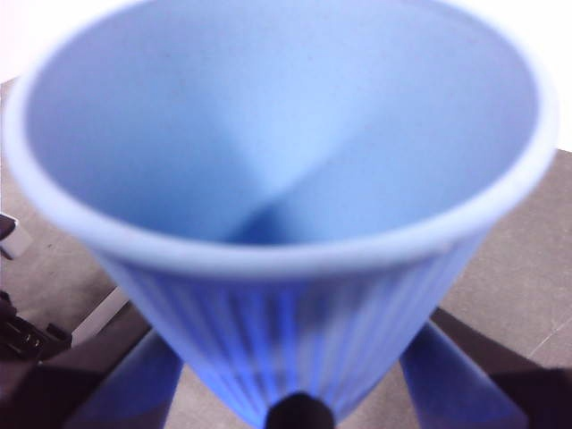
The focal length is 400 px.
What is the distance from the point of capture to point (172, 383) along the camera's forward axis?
55 mm

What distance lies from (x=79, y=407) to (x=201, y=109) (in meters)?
0.08

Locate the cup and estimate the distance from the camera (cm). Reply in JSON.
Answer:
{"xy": [286, 197], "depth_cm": 13.2}

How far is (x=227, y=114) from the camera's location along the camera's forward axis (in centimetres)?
11.1

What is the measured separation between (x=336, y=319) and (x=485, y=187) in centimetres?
3.9

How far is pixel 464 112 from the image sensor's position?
85mm

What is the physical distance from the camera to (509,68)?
0.07 metres

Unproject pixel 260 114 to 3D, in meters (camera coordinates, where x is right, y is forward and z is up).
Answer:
(-0.009, 0.114, 0.028)

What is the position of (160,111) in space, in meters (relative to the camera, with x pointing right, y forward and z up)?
(-0.033, 0.099, 0.025)

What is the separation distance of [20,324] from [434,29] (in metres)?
0.41

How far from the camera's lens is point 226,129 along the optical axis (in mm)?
114

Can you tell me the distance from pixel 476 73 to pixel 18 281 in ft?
1.70

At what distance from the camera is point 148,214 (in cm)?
10.2

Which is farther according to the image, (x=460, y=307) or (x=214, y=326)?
(x=460, y=307)

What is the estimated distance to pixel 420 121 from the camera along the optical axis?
0.318 ft

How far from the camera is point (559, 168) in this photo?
0.66 metres

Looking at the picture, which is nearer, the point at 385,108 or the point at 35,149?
the point at 35,149

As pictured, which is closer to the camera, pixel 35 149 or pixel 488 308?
pixel 35 149
